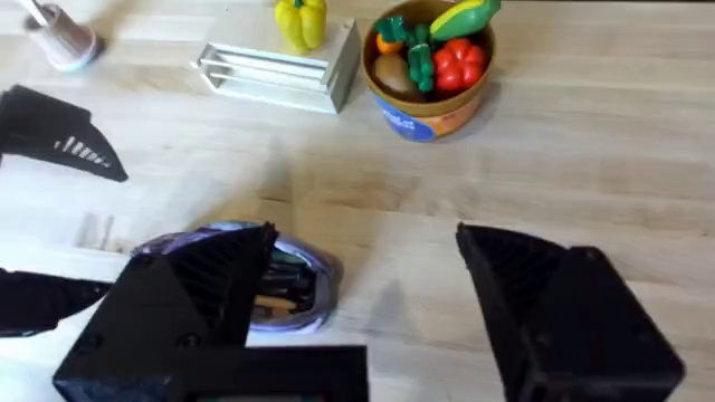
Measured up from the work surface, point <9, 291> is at 8 inches.
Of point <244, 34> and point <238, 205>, point <244, 34> is higher.
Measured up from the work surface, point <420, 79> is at 4 inches.
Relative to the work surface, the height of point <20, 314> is 8 inches.
